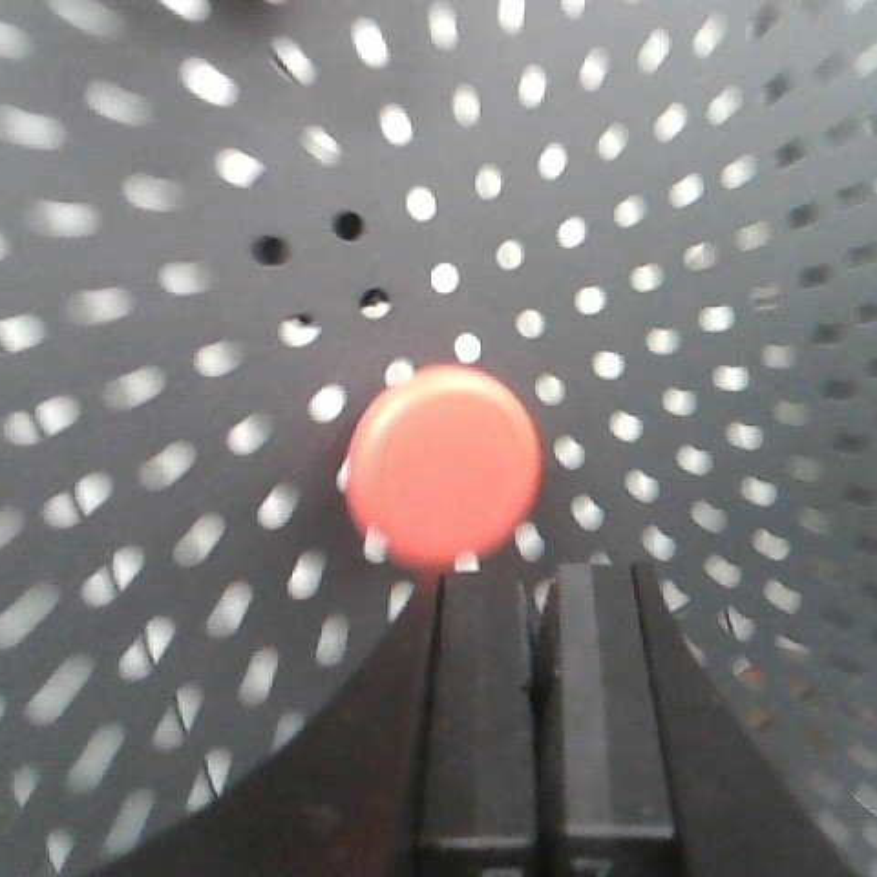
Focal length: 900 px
Query: The red button: how wide? Give it in centimeters. Leave out the unit.
Result: 3.9
